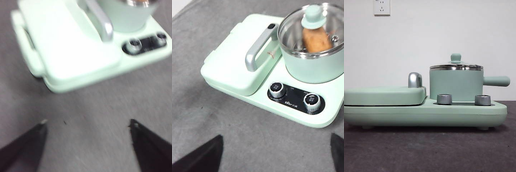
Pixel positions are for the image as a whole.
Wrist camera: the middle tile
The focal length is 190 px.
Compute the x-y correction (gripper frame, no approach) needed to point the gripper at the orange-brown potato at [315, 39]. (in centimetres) right 7.9 centimeters, then up 3.3 centimeters
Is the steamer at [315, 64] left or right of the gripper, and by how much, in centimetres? right 7.7 centimeters
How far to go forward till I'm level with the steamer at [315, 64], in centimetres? 27.0 centimeters
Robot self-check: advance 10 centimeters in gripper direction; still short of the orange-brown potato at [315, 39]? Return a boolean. true
